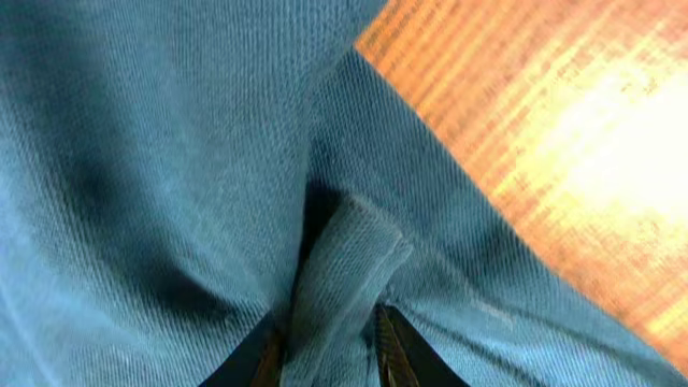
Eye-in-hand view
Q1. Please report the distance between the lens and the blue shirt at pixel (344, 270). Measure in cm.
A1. ~9.1 centimeters

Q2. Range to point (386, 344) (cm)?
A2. ~8.2 centimeters

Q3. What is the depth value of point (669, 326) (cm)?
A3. ~9.9 centimeters

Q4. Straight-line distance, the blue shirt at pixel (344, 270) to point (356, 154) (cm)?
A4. ~3.0 centimeters

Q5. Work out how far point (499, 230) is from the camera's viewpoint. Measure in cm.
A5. ~9.3 centimeters

